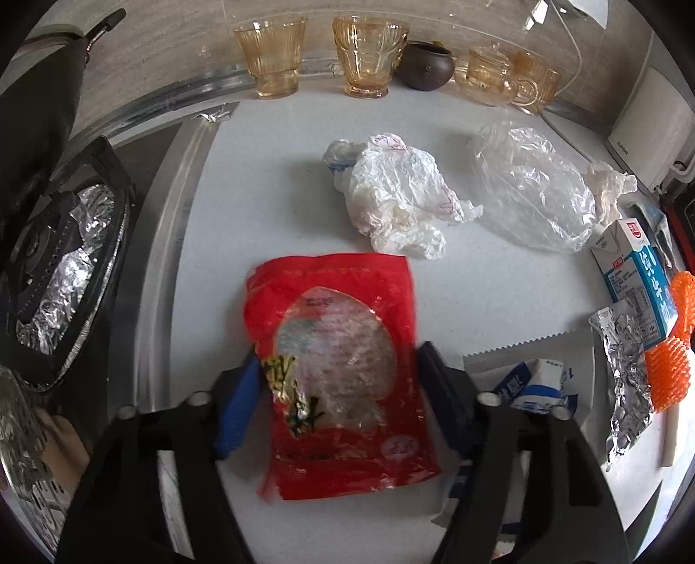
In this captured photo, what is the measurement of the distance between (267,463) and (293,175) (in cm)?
17.5

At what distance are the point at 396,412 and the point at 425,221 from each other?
0.099 m

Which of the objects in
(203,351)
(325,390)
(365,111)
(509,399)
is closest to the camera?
(509,399)

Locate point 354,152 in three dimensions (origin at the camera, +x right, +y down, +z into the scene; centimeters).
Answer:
(0.7, -7.4, 13.9)

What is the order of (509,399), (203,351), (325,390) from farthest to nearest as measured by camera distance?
(203,351) > (325,390) > (509,399)

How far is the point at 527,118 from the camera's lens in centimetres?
25.2

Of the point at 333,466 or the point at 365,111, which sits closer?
the point at 333,466

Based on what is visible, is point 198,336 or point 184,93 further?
point 184,93

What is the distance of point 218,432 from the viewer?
63 millimetres

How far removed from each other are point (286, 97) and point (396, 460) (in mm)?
320

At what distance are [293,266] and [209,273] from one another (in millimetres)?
55

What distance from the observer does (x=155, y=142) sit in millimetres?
196

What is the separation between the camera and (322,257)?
0.425 ft

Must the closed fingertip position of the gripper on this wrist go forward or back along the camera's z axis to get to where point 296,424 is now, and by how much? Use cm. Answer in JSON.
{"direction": "back", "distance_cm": 3.7}

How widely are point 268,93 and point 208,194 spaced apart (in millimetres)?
156

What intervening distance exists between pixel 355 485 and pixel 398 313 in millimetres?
76

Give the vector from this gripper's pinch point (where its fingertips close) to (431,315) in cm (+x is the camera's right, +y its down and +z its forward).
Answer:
(4.6, -1.8, 0.0)

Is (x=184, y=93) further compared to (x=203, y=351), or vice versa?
(x=184, y=93)

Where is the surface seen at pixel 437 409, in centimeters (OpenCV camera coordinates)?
(3.4, 4.6, 8.4)

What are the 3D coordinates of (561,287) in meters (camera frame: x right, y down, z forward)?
(0.150, 0.003, 0.138)

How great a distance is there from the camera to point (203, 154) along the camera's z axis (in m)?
0.191

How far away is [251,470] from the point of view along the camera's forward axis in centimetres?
9.6

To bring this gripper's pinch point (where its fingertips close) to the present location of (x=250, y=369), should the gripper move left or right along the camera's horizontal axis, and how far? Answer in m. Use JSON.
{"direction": "left", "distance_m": 0.036}

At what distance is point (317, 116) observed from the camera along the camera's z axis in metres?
0.213

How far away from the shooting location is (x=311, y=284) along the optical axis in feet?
0.395

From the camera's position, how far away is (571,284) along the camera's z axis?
0.139 meters

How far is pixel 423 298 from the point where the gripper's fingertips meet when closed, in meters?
0.050
